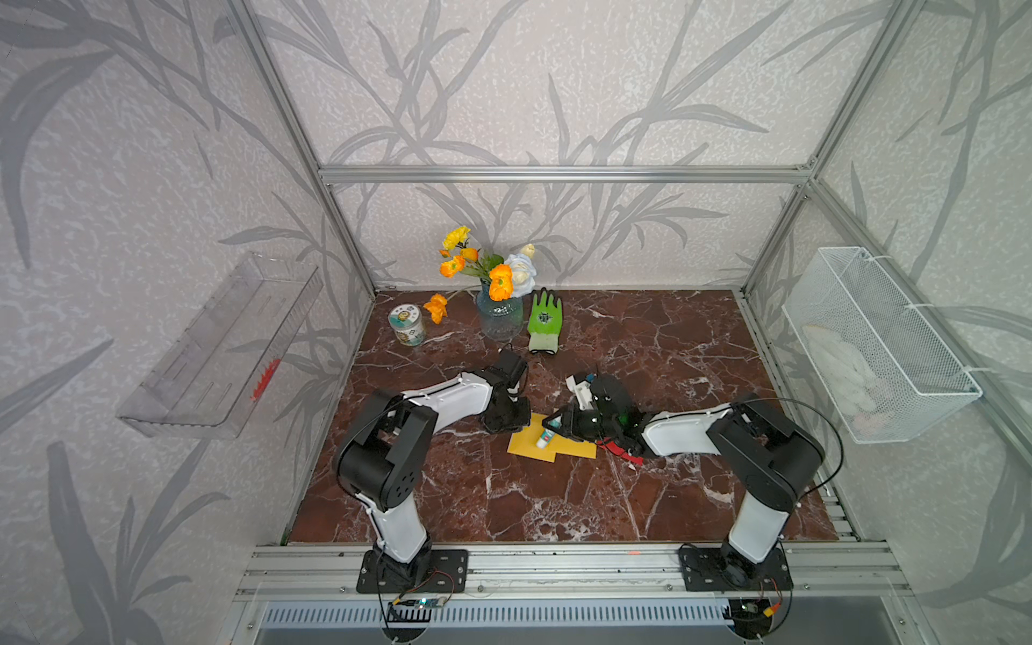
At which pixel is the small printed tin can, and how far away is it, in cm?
(408, 324), 105.0 cm
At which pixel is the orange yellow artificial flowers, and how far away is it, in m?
(513, 276), 0.798 m
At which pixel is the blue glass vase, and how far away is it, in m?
(501, 321), 1.112 m
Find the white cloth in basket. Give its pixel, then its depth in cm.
(851, 381), 77.0 cm
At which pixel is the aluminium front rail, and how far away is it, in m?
(831, 571), 0.765 m
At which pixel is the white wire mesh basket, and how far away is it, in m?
(883, 382), 0.768 m
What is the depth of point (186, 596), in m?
0.635
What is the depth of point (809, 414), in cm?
100.6
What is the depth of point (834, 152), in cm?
90.3
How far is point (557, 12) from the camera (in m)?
0.738
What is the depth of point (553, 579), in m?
0.745
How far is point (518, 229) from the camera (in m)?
1.115
